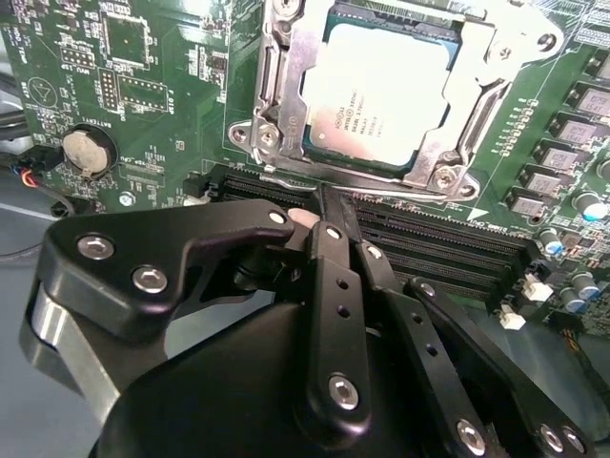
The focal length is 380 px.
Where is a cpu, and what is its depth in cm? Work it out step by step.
Pixel: (381, 91)
Endpoints: (306, 79), (444, 110)
Span in pixels = sqrt((444 - 306)**2 + (110 - 79)**2) = 141 px
Real span ~ 4.9 cm
Depth = focal length * real span / span in pixels = 380 * 4.9 / 141 = 13.2 cm
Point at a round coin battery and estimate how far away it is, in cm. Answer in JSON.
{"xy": [84, 152], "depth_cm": 16.3}
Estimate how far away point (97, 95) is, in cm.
15.4
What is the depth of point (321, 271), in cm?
9.4
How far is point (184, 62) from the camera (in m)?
0.140
